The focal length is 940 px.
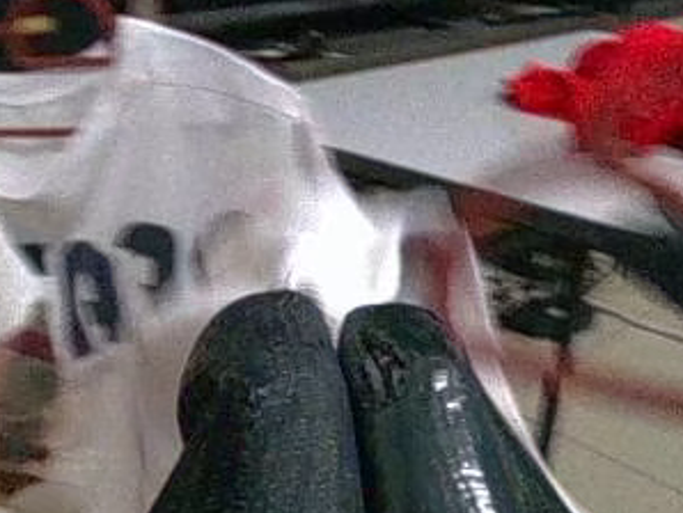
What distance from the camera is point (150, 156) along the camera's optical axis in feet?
2.17

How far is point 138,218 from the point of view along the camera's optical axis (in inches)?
26.49

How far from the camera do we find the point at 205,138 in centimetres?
66.2

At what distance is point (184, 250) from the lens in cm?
68.5

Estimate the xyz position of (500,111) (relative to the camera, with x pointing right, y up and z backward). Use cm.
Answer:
(14.0, 12.9, -84.7)

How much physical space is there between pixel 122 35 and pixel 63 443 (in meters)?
0.28

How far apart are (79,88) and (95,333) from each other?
186 mm

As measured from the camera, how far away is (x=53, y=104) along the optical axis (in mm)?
652

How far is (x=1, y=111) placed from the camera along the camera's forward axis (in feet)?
2.13

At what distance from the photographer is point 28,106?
2.138 ft

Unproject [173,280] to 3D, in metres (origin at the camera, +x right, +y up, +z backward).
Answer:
(-0.128, -0.019, -0.692)

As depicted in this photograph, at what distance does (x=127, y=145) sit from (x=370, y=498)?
2.019 ft

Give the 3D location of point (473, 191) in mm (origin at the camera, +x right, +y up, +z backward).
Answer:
(87, 43, -637)

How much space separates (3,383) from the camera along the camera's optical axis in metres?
0.56

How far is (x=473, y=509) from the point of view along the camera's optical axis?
6.4 centimetres

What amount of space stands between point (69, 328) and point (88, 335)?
15mm
